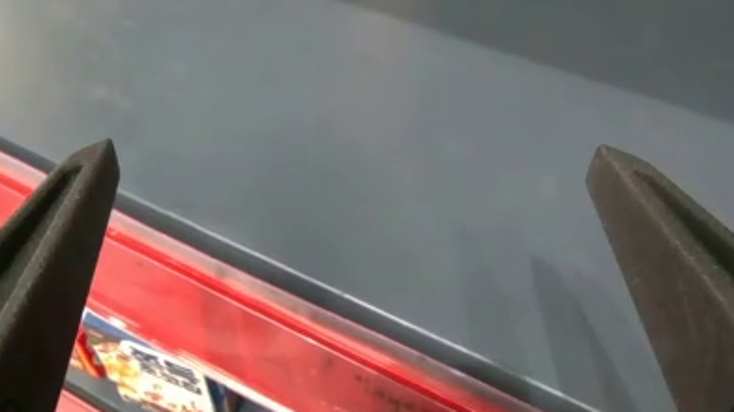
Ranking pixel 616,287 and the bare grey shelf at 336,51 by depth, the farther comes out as the bare grey shelf at 336,51.
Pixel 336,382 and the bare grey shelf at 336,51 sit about 148 mm from each other.
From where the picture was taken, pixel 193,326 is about 210 mm away.
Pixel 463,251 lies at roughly 219 mm from the camera.
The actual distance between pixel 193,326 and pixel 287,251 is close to 41 mm.
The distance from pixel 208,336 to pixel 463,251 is 93 mm.
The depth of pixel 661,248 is 103 mm.
